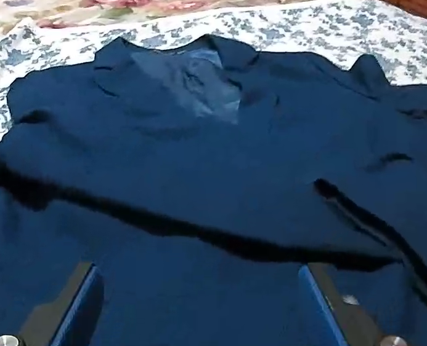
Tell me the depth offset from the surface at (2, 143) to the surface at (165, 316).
-6.7cm
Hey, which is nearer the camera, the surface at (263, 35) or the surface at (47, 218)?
the surface at (47, 218)
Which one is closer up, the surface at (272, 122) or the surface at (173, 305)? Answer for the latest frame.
the surface at (173, 305)
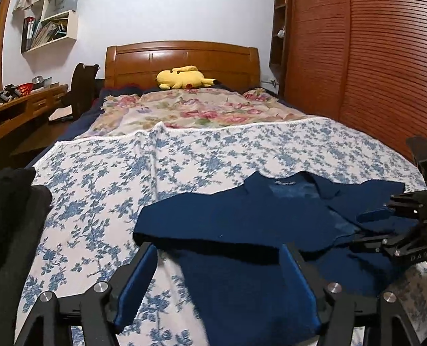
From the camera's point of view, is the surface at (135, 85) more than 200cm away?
nope
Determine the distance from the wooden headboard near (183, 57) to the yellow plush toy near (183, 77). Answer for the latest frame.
27.8cm
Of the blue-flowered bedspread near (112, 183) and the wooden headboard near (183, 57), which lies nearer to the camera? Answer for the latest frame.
the blue-flowered bedspread
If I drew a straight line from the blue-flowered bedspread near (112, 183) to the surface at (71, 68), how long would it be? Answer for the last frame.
172.6cm
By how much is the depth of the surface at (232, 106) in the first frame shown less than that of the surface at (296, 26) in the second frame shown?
84.0cm
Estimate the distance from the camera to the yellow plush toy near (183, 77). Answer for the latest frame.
144.4cm
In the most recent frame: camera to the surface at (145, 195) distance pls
34.5cm
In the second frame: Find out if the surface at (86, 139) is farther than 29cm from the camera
yep
